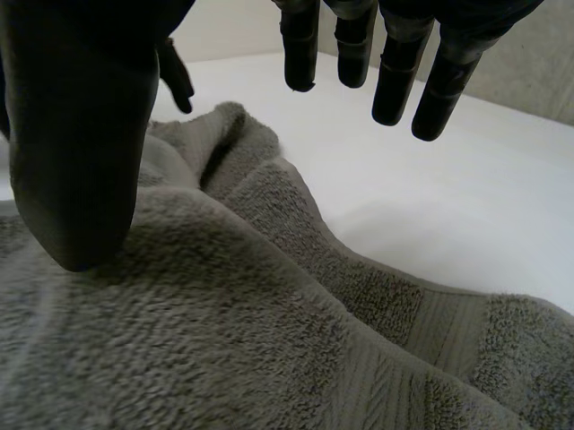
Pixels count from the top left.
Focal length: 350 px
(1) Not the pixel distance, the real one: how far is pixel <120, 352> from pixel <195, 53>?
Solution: Somewhere around 72 centimetres.
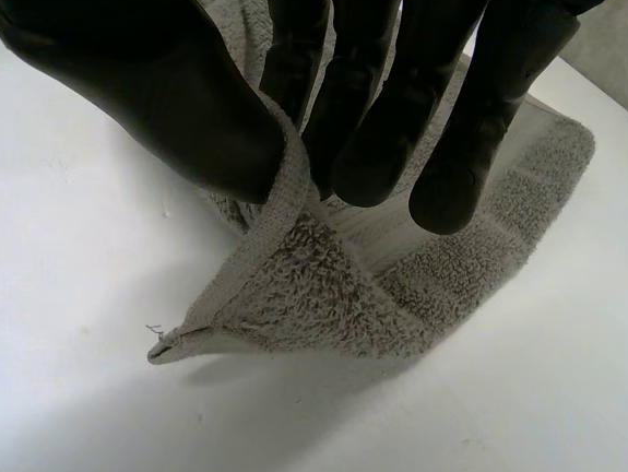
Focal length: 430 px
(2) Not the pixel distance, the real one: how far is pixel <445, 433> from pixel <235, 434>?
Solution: Somewhere around 12 centimetres.
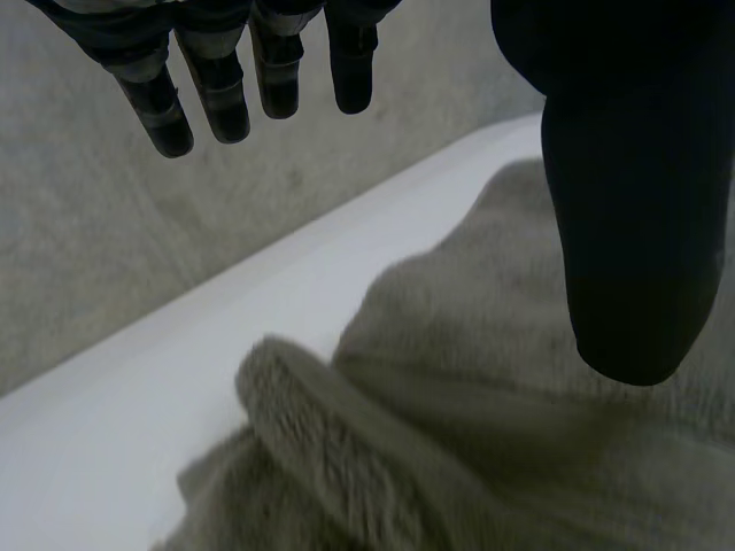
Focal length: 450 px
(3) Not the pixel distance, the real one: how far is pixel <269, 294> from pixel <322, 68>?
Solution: Somewhere around 41 centimetres.
